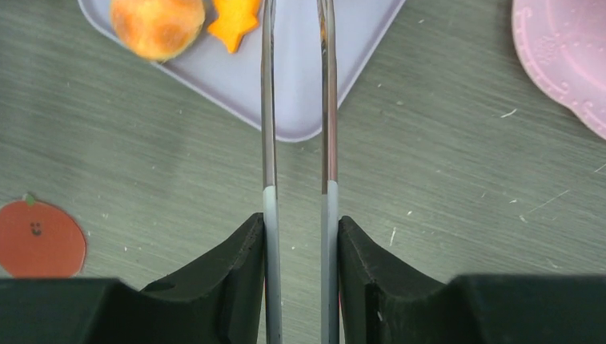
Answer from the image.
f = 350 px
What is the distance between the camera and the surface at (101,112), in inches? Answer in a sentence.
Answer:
The surface at (101,112) has a depth from the camera of 11.4 in.
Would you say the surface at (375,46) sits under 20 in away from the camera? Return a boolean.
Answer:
true
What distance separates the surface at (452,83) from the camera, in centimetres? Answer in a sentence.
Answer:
The estimated depth of the surface at (452,83) from the camera is 27.4 cm.
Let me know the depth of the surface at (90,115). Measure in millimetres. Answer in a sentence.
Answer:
Along the camera's viewing axis, the surface at (90,115) is 291 mm out.
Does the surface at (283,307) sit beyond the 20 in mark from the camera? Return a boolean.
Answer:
false
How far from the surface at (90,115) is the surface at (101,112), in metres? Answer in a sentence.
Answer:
A string stretched from the surface at (101,112) to the surface at (90,115) would measure 0.010 m.
